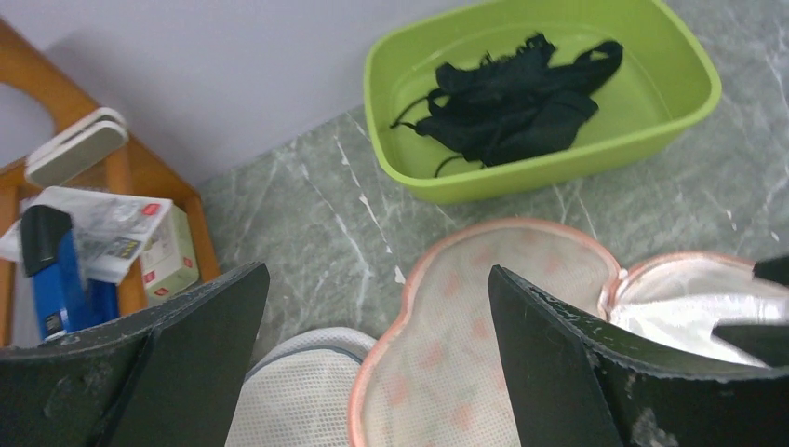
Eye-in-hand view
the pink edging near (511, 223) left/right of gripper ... right
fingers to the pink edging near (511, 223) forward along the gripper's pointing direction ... 20.4 cm
